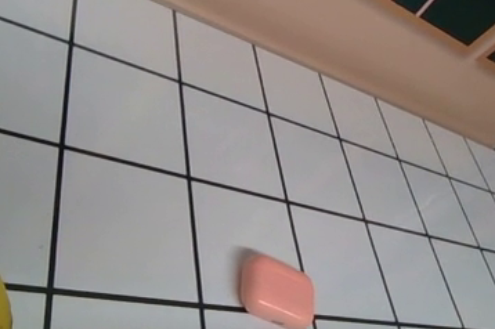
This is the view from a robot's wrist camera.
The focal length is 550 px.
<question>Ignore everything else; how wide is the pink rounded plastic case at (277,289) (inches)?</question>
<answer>Best guess: 2.3 inches.</answer>
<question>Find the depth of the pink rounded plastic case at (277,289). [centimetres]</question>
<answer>Estimated at 38.1 centimetres.</answer>
